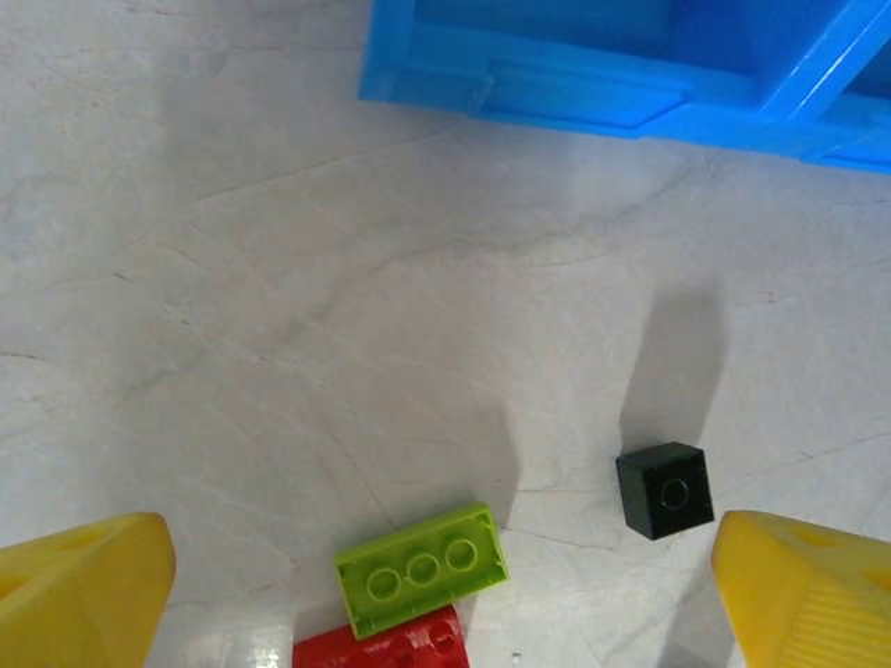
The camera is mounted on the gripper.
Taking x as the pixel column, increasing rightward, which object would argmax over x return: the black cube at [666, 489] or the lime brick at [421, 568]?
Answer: the black cube
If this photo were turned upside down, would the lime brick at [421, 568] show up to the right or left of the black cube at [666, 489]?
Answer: right
